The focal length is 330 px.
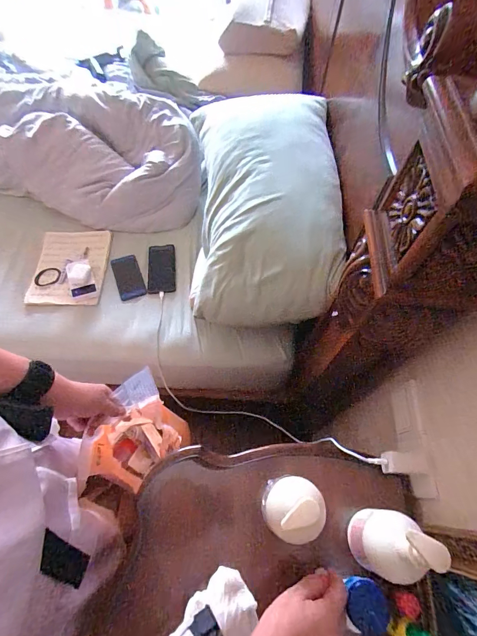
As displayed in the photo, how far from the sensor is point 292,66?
128.3cm

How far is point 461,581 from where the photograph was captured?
1.220 ft

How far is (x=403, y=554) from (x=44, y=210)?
3.642 ft

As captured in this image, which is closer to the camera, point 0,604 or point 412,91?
point 0,604

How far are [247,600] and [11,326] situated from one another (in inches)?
29.39

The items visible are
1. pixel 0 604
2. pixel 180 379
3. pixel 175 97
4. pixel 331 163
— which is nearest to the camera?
pixel 0 604

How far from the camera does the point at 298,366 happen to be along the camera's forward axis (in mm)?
805

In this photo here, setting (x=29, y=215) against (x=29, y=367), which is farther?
(x=29, y=215)

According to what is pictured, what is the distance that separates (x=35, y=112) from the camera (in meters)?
0.875

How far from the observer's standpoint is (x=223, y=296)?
71.6cm

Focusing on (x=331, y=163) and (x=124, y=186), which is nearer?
(x=331, y=163)

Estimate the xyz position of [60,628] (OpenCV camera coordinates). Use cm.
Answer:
(-20.3, 35.3, 38.1)

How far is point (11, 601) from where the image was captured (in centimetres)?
25.2

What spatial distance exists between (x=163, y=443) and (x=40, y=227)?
0.756m

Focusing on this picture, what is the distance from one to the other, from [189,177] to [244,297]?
48.2 cm

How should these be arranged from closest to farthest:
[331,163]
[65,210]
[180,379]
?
1. [331,163]
2. [180,379]
3. [65,210]

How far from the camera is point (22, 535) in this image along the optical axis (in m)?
0.270

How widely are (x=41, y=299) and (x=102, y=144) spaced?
456 mm

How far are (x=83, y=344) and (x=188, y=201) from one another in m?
0.496

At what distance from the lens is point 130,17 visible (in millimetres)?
1693

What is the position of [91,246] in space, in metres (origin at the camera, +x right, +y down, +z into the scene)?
(-0.407, -0.197, 0.925)

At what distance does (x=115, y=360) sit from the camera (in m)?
0.821

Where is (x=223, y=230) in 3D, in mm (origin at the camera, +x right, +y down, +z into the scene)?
(-35, -197, 749)
